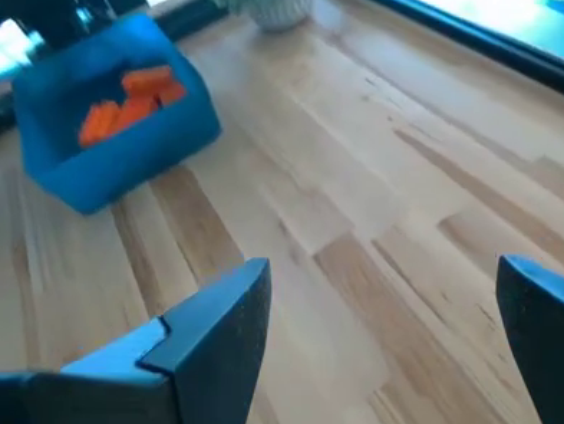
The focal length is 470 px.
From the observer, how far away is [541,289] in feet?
0.264

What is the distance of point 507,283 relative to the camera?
0.313 feet

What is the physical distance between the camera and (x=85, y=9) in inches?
26.09

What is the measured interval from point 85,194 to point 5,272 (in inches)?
4.17

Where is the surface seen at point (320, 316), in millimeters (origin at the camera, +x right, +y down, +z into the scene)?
(30, 77, 346)

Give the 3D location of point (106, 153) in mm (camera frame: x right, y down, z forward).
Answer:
(-165, -57, 468)

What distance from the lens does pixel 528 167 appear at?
36.7cm

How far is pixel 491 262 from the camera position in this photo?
327mm

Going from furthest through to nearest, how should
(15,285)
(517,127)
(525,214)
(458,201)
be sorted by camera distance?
(15,285) → (517,127) → (458,201) → (525,214)

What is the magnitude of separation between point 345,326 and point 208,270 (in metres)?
0.133

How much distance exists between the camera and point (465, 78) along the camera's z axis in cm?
46.1

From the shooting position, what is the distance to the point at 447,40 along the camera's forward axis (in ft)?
1.672

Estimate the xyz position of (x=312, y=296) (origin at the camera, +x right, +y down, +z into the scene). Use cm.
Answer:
(2.4, 6.5, 35.9)

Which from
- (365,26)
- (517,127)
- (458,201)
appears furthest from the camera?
(365,26)

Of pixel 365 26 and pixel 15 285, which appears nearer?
pixel 15 285

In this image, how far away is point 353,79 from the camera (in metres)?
0.517

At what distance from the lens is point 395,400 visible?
0.957 ft

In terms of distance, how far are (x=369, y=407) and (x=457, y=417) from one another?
5.4cm

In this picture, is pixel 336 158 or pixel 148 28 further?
pixel 148 28

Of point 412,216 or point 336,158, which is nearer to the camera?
point 412,216

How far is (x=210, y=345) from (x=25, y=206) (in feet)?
1.812

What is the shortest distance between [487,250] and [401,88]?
0.221 m

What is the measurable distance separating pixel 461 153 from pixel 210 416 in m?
0.379
